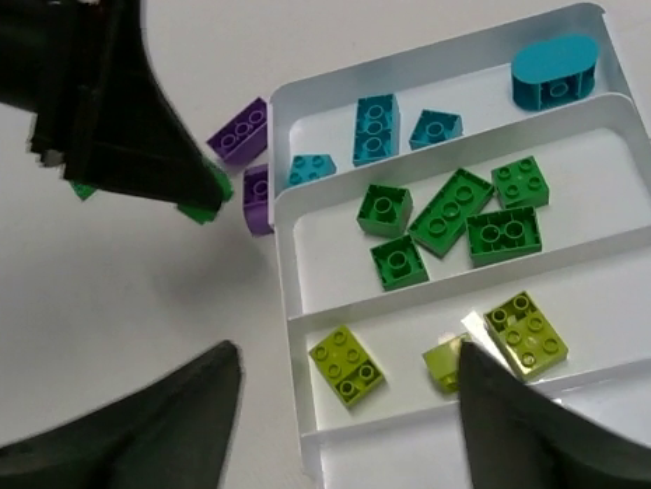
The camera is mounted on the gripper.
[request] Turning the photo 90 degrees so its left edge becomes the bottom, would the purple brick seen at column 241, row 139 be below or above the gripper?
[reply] below
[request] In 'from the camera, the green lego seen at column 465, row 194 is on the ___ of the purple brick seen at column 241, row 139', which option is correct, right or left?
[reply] right
